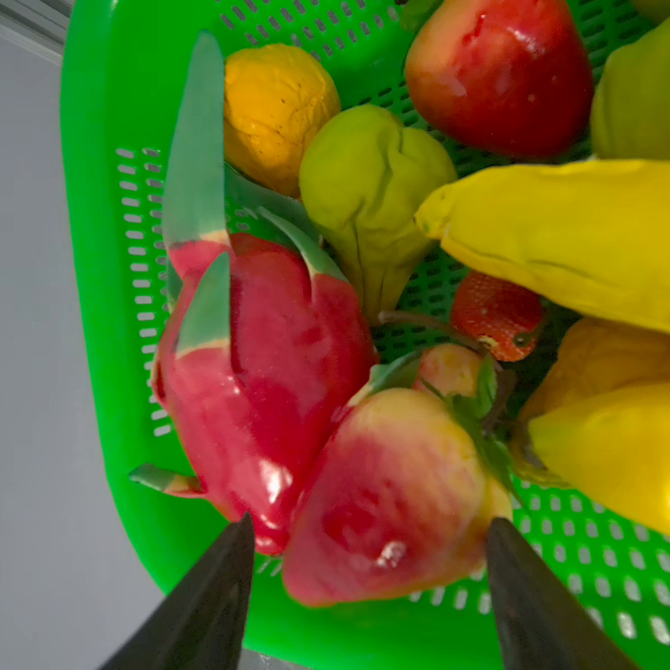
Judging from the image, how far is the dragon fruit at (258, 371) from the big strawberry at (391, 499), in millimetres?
58 millimetres.
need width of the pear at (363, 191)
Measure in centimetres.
6 centimetres.
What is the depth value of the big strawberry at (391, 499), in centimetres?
10 centimetres.
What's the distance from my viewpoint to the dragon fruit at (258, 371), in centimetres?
13 centimetres.
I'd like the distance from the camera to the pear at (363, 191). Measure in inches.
6 inches.
